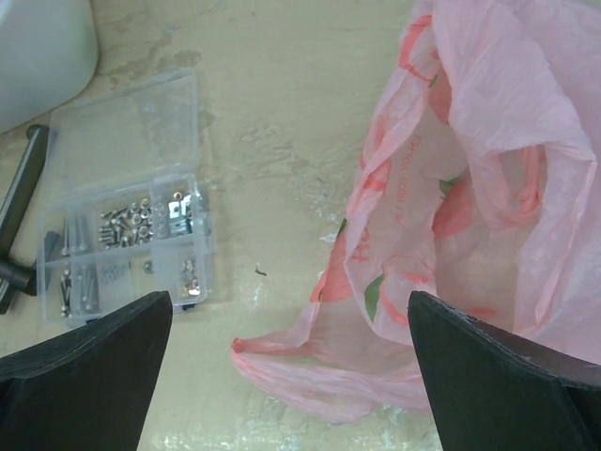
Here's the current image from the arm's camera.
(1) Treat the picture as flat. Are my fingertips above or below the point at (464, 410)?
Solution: above
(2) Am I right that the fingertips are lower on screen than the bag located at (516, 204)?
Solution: yes
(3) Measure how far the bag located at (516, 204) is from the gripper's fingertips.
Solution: 17.6 cm
